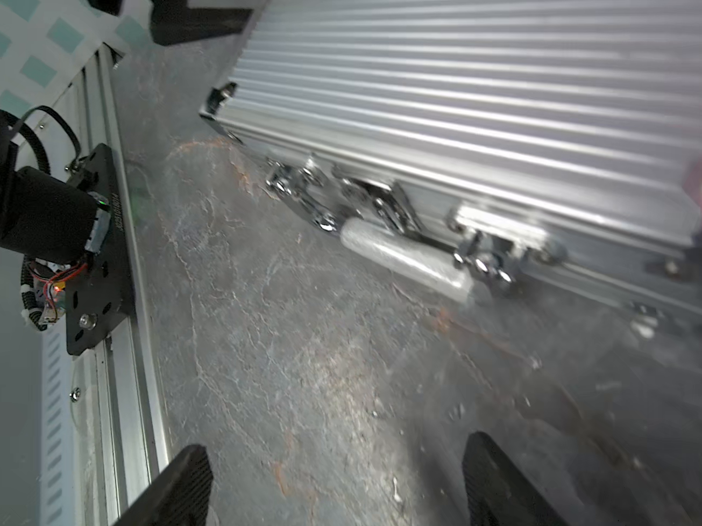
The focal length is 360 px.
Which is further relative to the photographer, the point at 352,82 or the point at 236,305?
the point at 236,305

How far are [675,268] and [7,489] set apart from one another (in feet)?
1.367

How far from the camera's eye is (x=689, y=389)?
0.117m

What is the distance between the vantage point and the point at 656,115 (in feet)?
0.279

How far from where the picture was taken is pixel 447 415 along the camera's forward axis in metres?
0.144

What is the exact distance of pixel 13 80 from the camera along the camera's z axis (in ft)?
1.472

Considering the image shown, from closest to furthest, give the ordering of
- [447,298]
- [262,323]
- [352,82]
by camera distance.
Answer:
[352,82], [447,298], [262,323]

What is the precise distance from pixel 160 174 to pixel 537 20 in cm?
28.9

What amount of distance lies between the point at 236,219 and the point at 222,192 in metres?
0.029

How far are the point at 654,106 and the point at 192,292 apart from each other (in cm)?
23.4

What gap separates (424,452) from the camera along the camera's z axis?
14.3 centimetres

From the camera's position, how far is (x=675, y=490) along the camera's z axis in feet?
0.366

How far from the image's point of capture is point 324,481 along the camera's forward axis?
15.7cm

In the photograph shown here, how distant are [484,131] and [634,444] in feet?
0.336

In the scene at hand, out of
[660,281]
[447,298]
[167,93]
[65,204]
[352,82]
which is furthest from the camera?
[167,93]

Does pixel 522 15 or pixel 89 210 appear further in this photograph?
pixel 89 210

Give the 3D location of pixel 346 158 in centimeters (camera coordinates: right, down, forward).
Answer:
(-0.2, -3.3, 12.4)

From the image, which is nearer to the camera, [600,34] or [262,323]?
[600,34]

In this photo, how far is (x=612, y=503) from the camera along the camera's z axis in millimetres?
116

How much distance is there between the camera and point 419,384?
15.2 cm

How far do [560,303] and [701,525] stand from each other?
0.220ft

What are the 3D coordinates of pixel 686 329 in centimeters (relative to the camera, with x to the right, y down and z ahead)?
(10.6, 2.0, 12.1)

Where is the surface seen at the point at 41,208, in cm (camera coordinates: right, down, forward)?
(-23.4, -3.8, 25.8)
